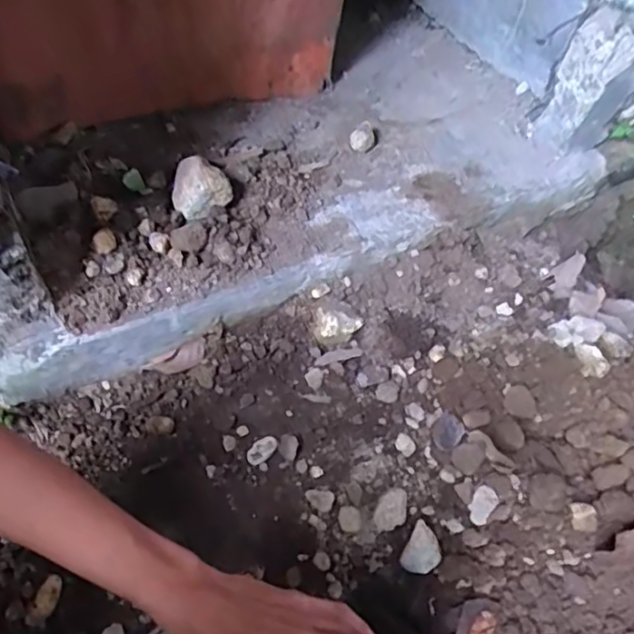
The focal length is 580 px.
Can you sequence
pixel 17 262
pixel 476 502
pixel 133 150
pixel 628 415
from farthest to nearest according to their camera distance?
pixel 133 150, pixel 628 415, pixel 476 502, pixel 17 262

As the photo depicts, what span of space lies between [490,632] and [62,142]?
0.752 m

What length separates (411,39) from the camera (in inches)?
43.77

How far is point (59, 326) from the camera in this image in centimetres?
61.5

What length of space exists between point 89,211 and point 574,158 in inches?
25.89

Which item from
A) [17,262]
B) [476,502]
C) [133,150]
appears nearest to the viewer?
[17,262]

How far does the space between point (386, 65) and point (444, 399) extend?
2.131 feet

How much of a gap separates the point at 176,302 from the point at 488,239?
0.437m

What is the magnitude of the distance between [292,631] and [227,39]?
3.163ft

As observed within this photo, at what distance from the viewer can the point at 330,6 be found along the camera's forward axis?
89.4 cm

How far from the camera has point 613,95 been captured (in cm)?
79.1

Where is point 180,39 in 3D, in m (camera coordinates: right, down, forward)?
(-0.240, -0.486, 1.026)

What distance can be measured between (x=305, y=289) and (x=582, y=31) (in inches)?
19.61

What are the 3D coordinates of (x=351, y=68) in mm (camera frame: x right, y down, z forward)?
(60, -440, 1048)

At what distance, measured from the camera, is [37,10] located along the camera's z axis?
81.1cm

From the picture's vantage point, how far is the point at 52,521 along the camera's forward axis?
1.163 feet

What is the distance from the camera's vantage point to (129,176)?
0.743 meters

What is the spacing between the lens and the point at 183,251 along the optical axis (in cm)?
68.9

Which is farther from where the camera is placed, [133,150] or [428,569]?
[133,150]

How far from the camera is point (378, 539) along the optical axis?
1.985 feet

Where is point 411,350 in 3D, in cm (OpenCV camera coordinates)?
(11.6, 4.1, 72.9)

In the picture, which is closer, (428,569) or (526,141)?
(428,569)

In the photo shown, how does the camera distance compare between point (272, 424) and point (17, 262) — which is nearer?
point (17, 262)
